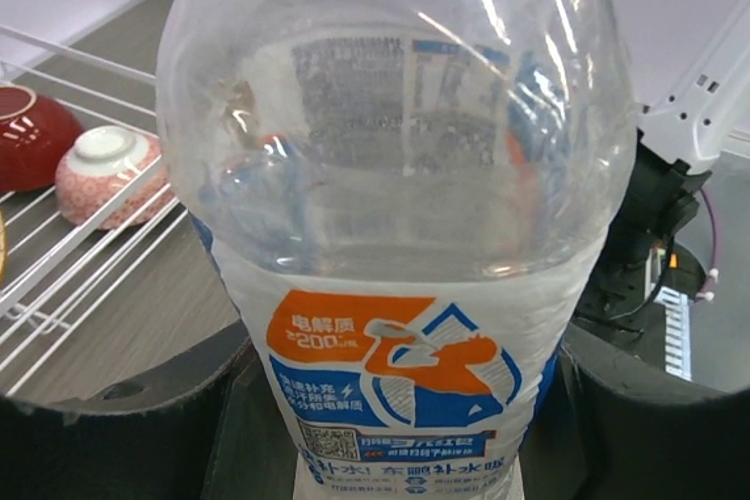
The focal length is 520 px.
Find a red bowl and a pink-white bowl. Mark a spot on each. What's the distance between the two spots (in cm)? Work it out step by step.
Red bowl: pixel (38, 130), depth ≈ 48.5 cm
Pink-white bowl: pixel (108, 155), depth ≈ 45.7 cm
Difference in the image plane ≈ 8.8 cm
Depth difference = 48.5 − 45.7 = 2.8 cm
Distance = √(difference in the image plane² + depth difference²) = √(8.8² + 2.8²) = 9.2 cm
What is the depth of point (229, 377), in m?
0.08
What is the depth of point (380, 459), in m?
0.09
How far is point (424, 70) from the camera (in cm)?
6.8
